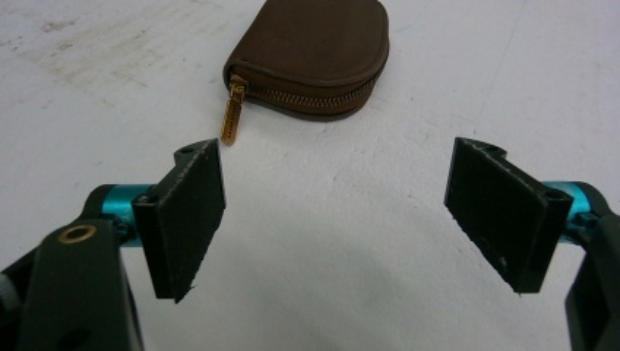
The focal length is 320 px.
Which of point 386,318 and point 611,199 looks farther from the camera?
point 611,199

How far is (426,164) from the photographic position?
0.546 feet

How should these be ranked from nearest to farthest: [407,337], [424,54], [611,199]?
[407,337], [611,199], [424,54]

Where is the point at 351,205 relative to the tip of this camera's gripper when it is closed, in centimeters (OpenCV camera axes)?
(1.1, 0.8, 3.7)

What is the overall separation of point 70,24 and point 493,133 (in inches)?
11.71

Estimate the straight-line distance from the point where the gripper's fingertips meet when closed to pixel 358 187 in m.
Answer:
0.046

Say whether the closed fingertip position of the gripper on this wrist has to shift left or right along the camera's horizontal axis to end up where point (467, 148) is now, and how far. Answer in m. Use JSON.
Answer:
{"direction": "right", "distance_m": 0.039}

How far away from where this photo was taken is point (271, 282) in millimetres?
127

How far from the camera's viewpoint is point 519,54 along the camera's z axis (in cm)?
23.0

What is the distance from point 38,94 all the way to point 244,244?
161 mm

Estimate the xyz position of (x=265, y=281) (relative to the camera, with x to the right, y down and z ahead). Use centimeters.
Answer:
(-1.8, 4.3, 12.8)

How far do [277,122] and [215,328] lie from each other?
0.108 meters

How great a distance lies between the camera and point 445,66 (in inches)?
8.57

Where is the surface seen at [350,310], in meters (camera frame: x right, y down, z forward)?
(0.016, 0.052, 0.122)

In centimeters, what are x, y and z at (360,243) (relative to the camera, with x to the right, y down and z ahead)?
(2.2, 3.0, 13.9)

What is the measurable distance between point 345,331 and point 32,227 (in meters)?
0.140

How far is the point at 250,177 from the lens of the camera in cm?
15.7

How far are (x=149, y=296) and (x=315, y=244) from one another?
68 millimetres

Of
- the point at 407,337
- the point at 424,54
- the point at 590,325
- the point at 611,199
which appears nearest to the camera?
the point at 590,325

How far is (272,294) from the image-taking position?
12.5 centimetres

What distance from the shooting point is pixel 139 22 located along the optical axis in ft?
0.774

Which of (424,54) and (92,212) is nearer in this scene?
(92,212)

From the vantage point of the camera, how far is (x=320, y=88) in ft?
0.537

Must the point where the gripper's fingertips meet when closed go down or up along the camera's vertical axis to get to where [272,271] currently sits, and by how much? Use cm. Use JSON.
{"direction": "down", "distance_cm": 3.3}

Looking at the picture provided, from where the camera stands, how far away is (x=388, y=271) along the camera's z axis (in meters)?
0.132

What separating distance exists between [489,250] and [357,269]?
57 mm

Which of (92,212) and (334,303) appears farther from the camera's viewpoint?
(334,303)
